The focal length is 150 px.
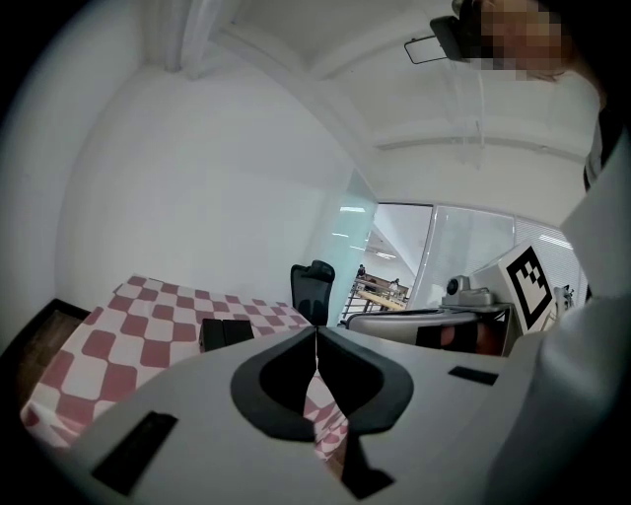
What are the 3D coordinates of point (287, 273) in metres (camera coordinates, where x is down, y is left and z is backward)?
(0.217, 0.302, -1.545)

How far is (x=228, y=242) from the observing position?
108.8 centimetres

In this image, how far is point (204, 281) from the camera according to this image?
39.77 inches

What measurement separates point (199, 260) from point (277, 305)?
0.727 meters

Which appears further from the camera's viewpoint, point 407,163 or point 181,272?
point 407,163

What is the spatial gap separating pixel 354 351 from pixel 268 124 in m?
1.606

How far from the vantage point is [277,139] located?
1.144 meters

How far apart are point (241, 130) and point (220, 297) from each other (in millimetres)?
1244

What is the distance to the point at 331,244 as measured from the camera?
187.6 centimetres

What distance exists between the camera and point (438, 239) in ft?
5.460

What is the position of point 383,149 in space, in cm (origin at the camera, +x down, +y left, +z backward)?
(-206.0, -132.6, -246.1)

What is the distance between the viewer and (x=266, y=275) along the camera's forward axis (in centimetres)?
138.4

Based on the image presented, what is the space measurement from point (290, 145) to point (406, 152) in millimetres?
2242

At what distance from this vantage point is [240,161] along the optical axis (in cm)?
99.8

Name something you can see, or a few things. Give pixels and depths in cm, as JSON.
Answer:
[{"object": "black office chair", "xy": [313, 288], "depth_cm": 132.6}]

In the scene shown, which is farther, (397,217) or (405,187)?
(397,217)

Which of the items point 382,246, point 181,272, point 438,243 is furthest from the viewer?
point 382,246

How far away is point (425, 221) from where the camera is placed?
216.4cm
